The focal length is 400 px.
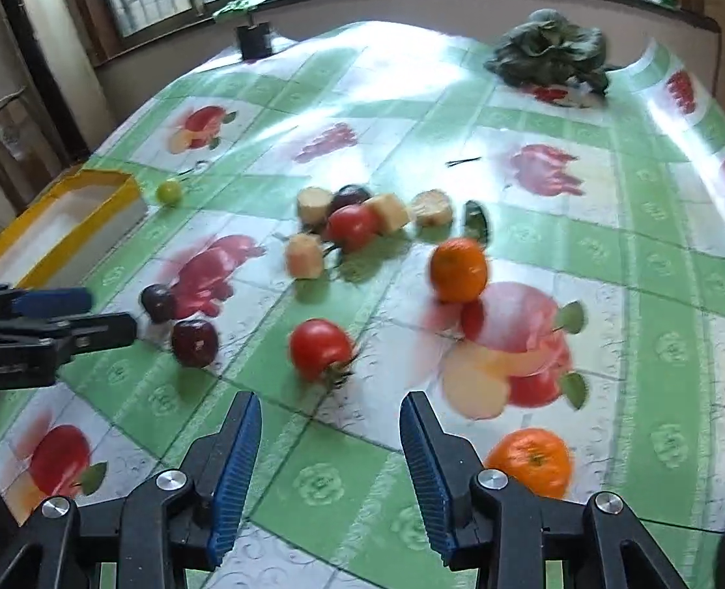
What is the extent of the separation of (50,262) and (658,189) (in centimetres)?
52.5

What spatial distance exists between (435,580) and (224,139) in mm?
475

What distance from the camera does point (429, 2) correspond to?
1054mm

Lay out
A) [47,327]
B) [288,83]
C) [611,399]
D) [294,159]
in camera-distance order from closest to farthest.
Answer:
[47,327], [611,399], [294,159], [288,83]

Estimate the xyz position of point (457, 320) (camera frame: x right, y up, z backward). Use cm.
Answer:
(5.2, -1.4, -21.7)

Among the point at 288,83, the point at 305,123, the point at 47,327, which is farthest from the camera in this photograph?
the point at 288,83

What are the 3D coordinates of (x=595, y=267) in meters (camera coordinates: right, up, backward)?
(0.149, 0.018, -0.226)

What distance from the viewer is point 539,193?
0.936 feet

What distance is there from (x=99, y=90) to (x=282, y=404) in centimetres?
219.9

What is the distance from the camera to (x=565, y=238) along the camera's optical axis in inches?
9.73

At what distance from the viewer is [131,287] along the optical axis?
0.282 m

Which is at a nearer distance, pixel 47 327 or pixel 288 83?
pixel 47 327

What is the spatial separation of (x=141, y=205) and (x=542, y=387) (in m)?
0.378

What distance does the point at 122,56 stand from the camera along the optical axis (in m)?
1.516

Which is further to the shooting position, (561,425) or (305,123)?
(305,123)

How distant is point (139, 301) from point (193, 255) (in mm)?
65

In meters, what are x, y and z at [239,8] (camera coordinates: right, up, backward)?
(-0.442, 1.111, -1.206)

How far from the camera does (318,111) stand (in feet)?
1.487

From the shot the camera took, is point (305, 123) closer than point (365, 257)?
No

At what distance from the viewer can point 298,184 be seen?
1.123 ft

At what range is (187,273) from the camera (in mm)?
281

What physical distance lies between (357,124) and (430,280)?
0.268 metres

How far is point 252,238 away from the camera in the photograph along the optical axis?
298mm
